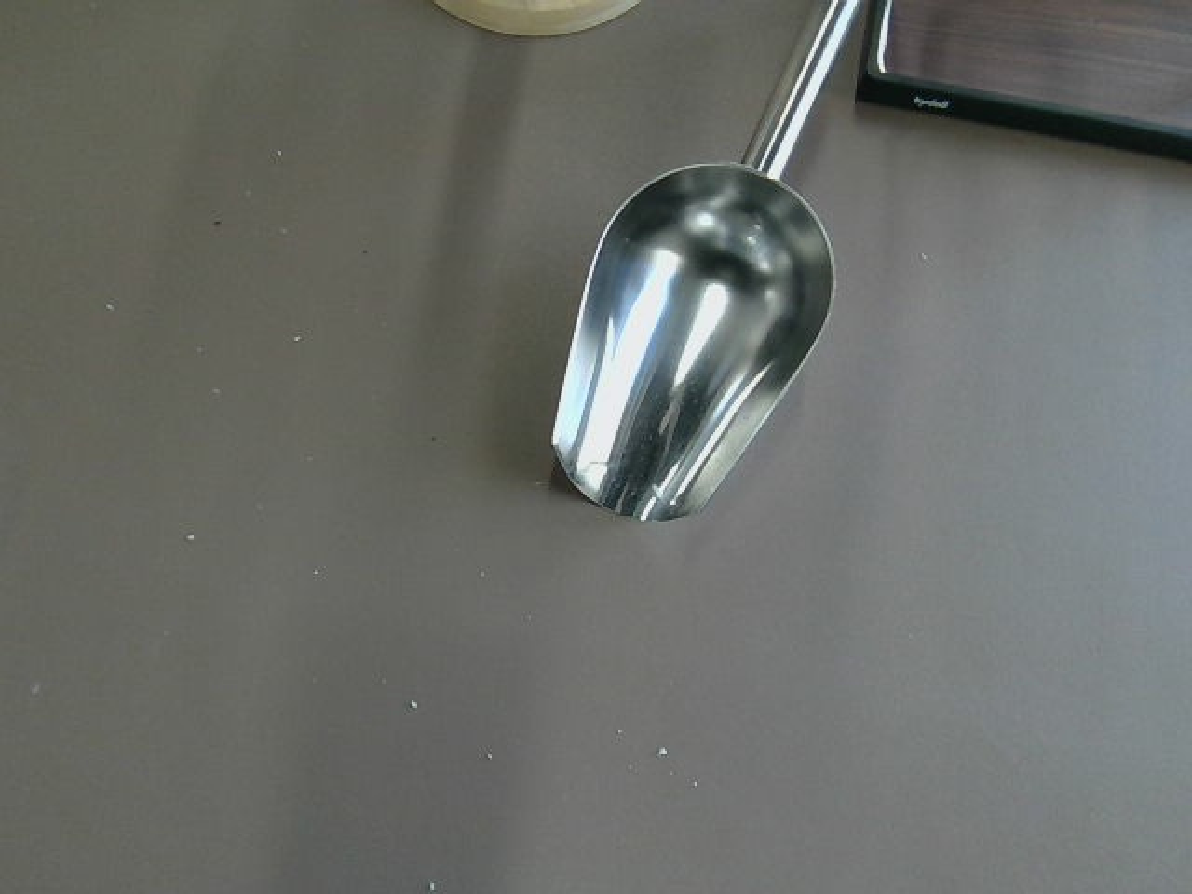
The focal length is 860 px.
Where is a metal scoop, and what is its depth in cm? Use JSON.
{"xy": [710, 289], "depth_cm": 36.1}
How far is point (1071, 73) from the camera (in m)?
0.40
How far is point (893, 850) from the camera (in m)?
0.34
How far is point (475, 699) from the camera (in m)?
0.35
